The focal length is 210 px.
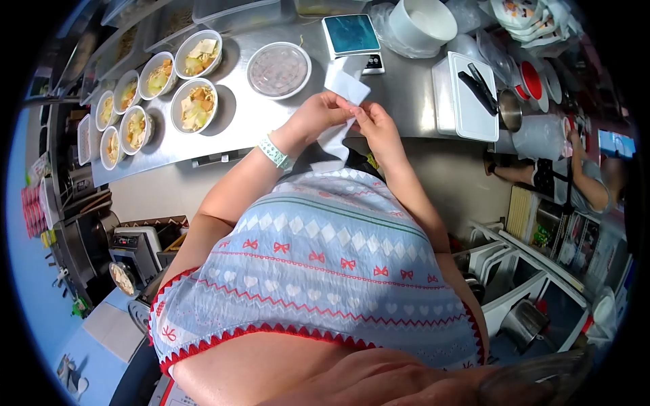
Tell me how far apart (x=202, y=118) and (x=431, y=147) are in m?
1.420

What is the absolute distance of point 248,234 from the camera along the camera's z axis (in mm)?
224

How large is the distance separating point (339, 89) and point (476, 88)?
44.3 cm

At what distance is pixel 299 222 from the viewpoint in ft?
0.772

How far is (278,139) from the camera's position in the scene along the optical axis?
31.7 centimetres

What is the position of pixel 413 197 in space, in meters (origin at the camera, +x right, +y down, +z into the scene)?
(0.157, -0.014, 0.340)

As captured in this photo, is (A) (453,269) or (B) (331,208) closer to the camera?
(B) (331,208)

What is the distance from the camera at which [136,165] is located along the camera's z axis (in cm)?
53.8

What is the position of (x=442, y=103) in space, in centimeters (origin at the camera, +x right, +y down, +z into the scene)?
(37.7, -32.2, 52.4)

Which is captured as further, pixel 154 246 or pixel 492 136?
pixel 154 246

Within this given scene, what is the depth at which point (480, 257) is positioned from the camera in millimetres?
1056

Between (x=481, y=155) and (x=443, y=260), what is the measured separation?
1.704 metres

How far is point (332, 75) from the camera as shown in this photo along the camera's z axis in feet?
0.953

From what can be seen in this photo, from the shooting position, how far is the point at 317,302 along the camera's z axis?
0.184 m

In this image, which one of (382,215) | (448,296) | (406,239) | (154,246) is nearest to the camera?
(448,296)

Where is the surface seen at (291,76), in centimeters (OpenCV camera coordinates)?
(-7.9, -31.6, 43.7)

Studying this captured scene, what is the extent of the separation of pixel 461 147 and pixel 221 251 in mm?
1766

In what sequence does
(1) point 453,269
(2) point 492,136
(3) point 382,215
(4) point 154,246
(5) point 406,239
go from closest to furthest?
(5) point 406,239 → (3) point 382,215 → (1) point 453,269 → (2) point 492,136 → (4) point 154,246

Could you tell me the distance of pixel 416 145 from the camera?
1296 millimetres

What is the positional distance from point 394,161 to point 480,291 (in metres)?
1.131

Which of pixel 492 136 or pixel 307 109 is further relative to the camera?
pixel 492 136

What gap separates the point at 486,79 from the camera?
0.382 m

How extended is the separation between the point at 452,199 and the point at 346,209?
65.45 inches
